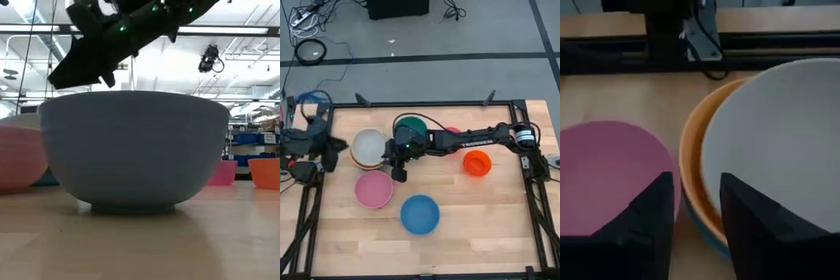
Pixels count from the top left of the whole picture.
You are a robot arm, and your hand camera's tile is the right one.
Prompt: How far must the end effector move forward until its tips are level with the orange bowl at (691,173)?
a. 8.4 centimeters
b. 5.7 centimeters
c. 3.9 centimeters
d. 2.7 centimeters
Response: a.

